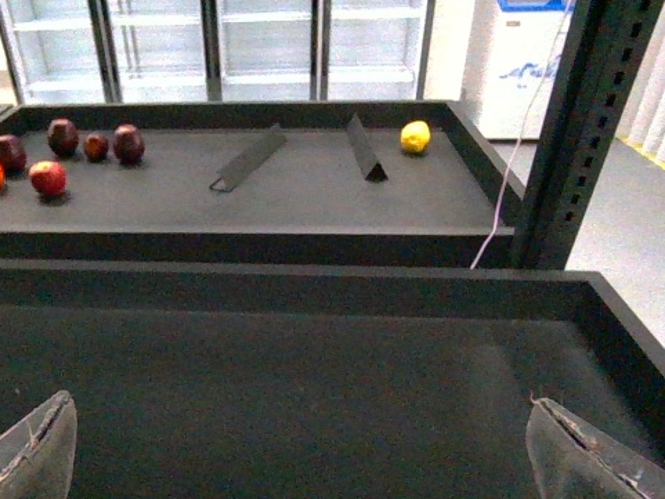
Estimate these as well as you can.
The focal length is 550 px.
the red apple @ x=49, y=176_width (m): 0.07
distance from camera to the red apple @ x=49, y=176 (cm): 111
